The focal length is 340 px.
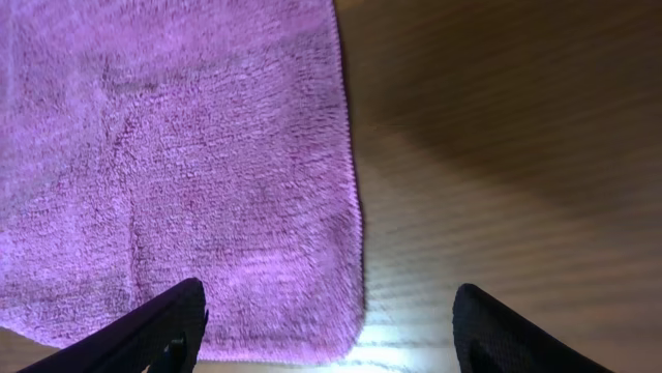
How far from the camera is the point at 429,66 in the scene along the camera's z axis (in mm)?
145

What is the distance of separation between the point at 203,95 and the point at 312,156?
0.069 metres

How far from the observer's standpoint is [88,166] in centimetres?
19.8

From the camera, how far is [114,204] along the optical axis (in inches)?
7.69

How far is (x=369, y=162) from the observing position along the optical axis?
156mm

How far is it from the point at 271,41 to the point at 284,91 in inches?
1.00

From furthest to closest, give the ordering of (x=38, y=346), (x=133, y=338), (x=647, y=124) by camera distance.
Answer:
(x=38, y=346) > (x=647, y=124) > (x=133, y=338)

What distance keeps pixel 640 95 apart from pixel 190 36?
19.9 centimetres

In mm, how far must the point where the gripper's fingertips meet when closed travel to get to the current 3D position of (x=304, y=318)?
82

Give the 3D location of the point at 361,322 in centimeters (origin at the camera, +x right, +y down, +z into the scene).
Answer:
(1.7, 6.8, 16.5)

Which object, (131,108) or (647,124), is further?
(131,108)

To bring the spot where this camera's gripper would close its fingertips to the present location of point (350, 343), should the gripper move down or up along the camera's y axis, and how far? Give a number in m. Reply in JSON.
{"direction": "down", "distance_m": 0.044}

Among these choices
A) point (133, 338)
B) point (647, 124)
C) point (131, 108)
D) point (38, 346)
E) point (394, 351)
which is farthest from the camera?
point (38, 346)

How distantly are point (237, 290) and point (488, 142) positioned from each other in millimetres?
141

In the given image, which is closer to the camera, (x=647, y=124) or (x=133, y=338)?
(x=133, y=338)

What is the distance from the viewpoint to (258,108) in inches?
6.60

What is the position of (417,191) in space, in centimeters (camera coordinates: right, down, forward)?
(4.0, 0.3, 15.1)

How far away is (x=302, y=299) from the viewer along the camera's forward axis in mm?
168

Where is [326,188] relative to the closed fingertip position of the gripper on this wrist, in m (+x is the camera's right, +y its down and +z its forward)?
(-0.001, -0.033, 0.064)

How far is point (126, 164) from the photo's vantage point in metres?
0.190

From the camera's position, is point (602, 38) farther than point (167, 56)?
No

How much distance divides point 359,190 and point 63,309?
0.200m

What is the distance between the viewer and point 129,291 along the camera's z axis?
0.193 metres

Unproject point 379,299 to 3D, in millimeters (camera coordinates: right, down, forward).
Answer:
(25, 55, 161)

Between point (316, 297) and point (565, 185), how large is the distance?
120 millimetres

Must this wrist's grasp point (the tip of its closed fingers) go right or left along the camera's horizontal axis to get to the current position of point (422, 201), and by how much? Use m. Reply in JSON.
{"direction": "right", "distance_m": 0.043}

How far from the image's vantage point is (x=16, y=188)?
0.721ft
